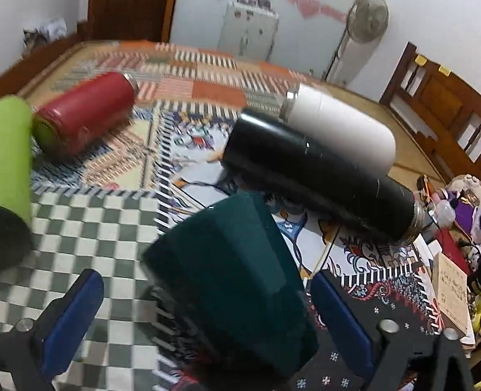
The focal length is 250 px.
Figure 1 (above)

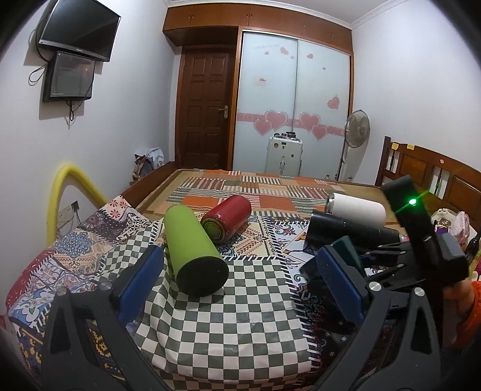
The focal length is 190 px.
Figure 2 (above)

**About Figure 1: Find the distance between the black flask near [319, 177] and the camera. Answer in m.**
0.208 m

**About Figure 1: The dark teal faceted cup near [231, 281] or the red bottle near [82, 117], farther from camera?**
The red bottle

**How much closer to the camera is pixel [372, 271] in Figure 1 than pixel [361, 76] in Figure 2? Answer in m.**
1.420 m

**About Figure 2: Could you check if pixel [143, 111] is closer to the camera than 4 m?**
Yes

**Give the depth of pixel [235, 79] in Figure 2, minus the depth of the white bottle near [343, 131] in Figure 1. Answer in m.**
1.656 m

